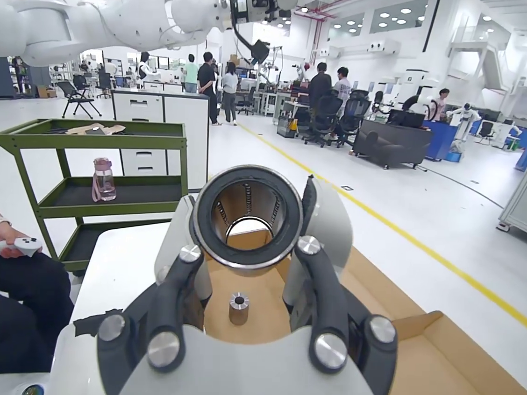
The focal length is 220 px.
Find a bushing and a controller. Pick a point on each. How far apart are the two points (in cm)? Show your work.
Bushing: pixel (238, 306), depth ≈ 40.6 cm
Controller: pixel (18, 244), depth ≈ 57.1 cm
Offset across the image ≈ 63.4 cm
Depth offset = 57.1 - 40.6 = 16.5 cm
Total distance = sqrt(offset across the image^2 + depth offset^2) = sqrt(63.4^2 + 16.5^2) = 65.5 cm
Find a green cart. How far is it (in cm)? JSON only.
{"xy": [82, 182], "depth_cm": 117.4}
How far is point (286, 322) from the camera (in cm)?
43.5
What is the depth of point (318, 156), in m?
3.281
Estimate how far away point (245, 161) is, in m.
2.802
